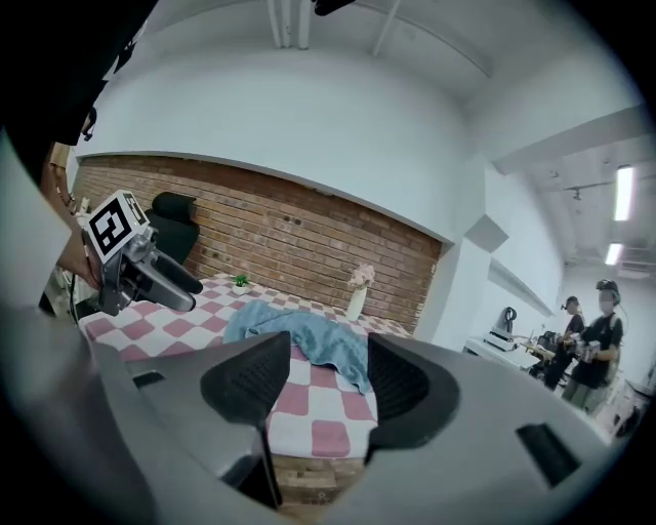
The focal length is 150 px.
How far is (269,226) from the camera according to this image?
0.912 meters

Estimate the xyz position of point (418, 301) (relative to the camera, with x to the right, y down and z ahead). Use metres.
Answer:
(0.682, 0.326, 1.067)

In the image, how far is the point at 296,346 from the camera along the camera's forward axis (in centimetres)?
45.2

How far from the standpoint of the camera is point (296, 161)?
77.3cm

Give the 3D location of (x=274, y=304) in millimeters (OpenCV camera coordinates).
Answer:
(-271, 220, 722)

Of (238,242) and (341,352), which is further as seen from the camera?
(238,242)

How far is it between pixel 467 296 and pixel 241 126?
6.297ft

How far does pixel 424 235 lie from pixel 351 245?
1.920 ft

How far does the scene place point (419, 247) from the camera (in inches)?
41.12

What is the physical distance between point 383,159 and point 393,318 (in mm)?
1076

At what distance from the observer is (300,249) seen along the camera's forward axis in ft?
3.097

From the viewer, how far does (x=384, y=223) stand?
1002 mm

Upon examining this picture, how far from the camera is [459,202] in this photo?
36.31 inches

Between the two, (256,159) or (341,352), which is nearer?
(341,352)

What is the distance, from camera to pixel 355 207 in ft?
3.187

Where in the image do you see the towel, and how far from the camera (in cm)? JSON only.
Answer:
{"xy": [309, 344], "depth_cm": 45.8}

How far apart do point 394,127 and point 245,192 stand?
42.76 inches
